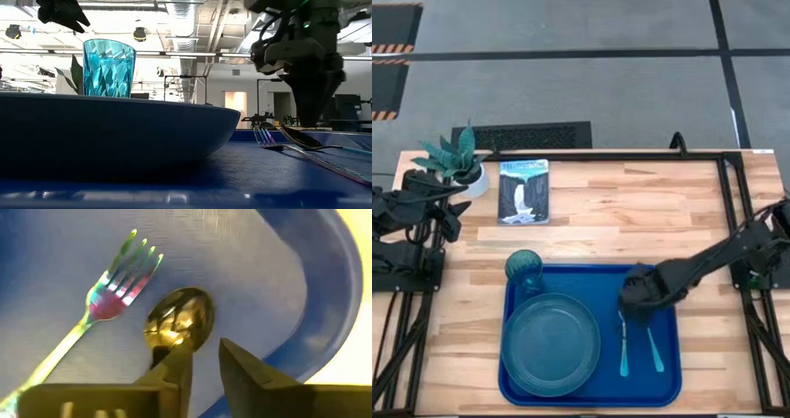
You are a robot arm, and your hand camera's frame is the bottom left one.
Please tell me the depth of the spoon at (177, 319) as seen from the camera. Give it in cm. Around 12.4 cm
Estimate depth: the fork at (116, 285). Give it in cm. Around 13.2 cm
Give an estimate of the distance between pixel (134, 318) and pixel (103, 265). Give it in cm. Around 4.3 cm
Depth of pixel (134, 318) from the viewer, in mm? Around 139 mm
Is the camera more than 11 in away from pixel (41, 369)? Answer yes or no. No
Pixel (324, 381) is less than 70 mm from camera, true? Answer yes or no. No
